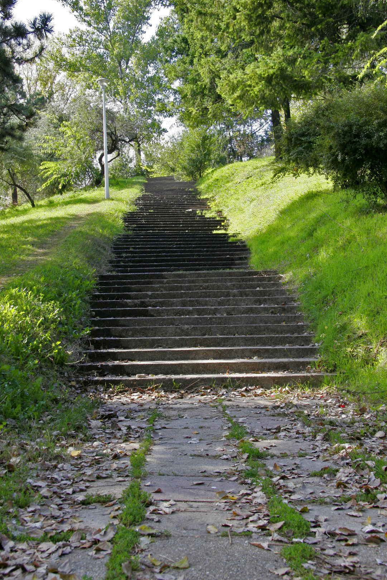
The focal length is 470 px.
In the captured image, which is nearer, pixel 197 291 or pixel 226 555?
pixel 226 555

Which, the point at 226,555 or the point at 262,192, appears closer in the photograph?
the point at 226,555

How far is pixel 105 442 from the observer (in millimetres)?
4411

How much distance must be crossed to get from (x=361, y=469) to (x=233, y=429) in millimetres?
1351

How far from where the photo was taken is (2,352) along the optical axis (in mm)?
5390

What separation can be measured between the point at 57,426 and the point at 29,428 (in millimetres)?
269

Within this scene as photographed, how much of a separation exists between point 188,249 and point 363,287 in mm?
6279

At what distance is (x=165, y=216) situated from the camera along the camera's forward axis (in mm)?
16797

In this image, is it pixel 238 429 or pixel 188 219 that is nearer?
pixel 238 429

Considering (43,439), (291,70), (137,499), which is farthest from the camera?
(291,70)

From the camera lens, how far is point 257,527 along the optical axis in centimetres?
274

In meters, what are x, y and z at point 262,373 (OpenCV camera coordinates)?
(0.95, 1.16, 6.47)

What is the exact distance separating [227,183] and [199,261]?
10838 millimetres

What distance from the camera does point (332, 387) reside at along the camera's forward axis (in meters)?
5.92

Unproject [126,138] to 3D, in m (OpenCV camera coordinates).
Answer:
(-3.97, -8.96, 27.46)

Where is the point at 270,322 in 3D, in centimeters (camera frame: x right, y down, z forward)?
(129, 55, 786)

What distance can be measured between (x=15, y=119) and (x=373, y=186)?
7.79 meters

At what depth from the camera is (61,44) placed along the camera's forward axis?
35.6 meters

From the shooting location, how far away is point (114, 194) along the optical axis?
21.7 metres

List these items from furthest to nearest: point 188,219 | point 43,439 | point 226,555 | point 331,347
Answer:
1. point 188,219
2. point 331,347
3. point 43,439
4. point 226,555

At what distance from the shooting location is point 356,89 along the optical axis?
882 centimetres

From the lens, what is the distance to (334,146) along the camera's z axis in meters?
8.19

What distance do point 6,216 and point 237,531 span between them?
679 inches
